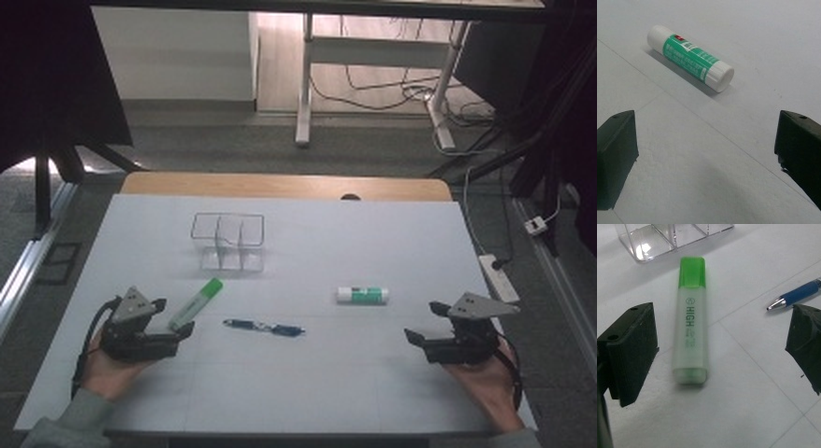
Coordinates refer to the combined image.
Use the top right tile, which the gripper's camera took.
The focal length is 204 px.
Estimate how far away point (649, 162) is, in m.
0.150
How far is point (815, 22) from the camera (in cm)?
27.0
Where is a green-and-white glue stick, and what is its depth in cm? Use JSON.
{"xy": [690, 58], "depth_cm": 18.6}
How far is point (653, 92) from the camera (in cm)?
19.0
